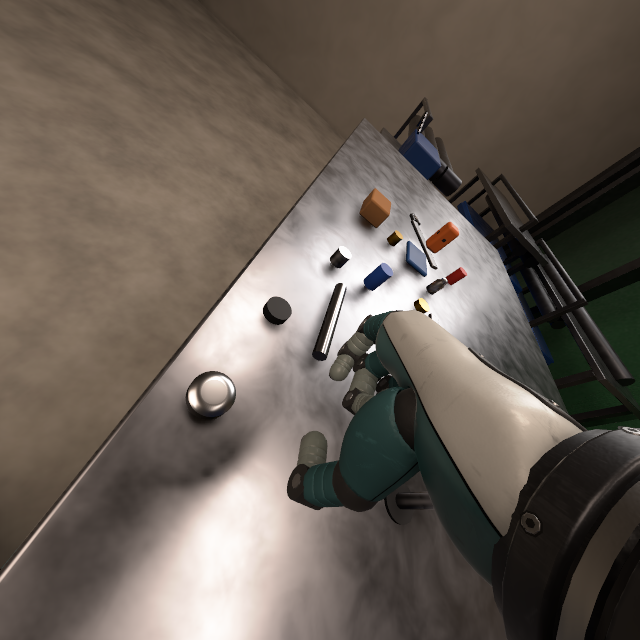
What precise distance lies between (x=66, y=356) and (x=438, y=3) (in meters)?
4.392

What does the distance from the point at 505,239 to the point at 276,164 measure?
2.128 m

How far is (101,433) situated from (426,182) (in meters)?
1.647

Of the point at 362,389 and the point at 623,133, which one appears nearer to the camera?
the point at 362,389

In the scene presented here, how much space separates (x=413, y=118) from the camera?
2.687 metres

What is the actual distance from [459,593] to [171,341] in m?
1.114

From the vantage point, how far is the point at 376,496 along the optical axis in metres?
0.102

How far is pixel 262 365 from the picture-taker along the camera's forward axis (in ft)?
0.964

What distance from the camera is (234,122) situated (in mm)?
2224

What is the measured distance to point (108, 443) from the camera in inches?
7.57

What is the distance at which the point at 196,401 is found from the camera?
0.226 m

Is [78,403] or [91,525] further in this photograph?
[78,403]

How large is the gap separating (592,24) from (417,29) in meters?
1.662

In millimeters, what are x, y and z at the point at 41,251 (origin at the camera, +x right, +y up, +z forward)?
(-1029, 253, 971)

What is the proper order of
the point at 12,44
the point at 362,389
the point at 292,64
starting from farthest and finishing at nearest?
the point at 292,64, the point at 12,44, the point at 362,389

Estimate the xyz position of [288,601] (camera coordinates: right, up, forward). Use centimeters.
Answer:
(-2.5, -22.1, 20.6)

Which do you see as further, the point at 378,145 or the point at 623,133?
the point at 623,133

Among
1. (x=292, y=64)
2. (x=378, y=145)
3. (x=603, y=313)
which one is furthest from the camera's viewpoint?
(x=292, y=64)

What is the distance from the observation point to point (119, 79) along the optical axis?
1.672 meters

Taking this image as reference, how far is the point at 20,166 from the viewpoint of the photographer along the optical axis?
107.5 centimetres

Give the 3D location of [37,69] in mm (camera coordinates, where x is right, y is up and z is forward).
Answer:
(-1456, 1291, 1355)

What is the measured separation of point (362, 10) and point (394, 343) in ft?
14.462

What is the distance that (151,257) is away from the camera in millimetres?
1205
